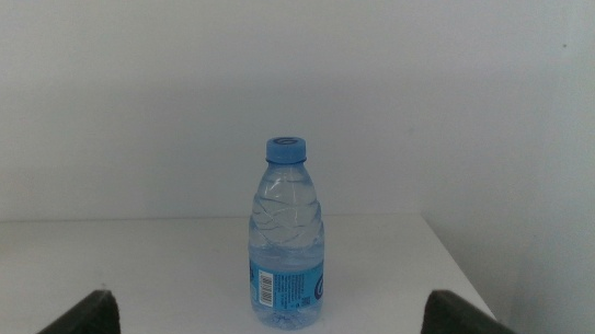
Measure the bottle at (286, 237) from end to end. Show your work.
Physical size: about 16.2 cm
Edges: (286, 137), (286, 329)
Apparent size = 329 - 137 = 192 px
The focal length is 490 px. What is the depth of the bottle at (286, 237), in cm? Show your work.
Depth = focal length * physical size / apparent size = 490 * 16.2 / 192 = 41.3 cm
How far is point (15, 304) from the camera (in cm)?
47.2
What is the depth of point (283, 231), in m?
0.394
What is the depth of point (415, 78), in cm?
56.5
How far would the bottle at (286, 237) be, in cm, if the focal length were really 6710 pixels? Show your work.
Depth = focal length * physical size / apparent size = 6710 * 16.2 / 192 = 566.2 cm
